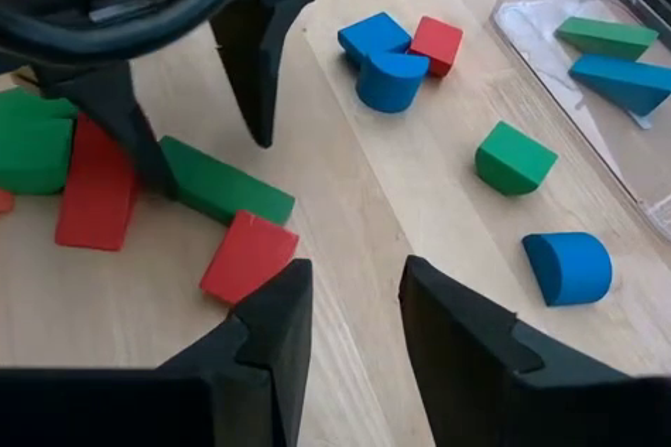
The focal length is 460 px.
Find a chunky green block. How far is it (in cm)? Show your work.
Position in the image: (20, 146)
Opposite edges: (24, 120), (24, 194)
Apparent size = 194 − 120 = 74 px
Real size ≈ 3.4 cm
Depth = focal length × real size / apparent size = 460 × 3.4 / 74 = 21.1 cm
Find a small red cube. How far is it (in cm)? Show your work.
Position in the image: (435, 43)
Opposite edges: (412, 38), (455, 56)
Apparent size = √((455 − 412)² + (56 − 38)²) = 47 px
Real size ≈ 3.0 cm
Depth = focal length × real size / apparent size = 460 × 3.0 / 47 = 29.4 cm
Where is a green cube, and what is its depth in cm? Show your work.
Position in the image: (516, 159)
Opposite edges: (480, 142), (541, 181)
Apparent size = √((541 − 480)² + (181 − 142)²) = 72 px
Real size ≈ 3.8 cm
Depth = focal length × real size / apparent size = 460 × 3.8 / 72 = 24.3 cm
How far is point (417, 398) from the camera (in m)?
0.197
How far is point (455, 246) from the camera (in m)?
0.241
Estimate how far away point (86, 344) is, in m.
0.188
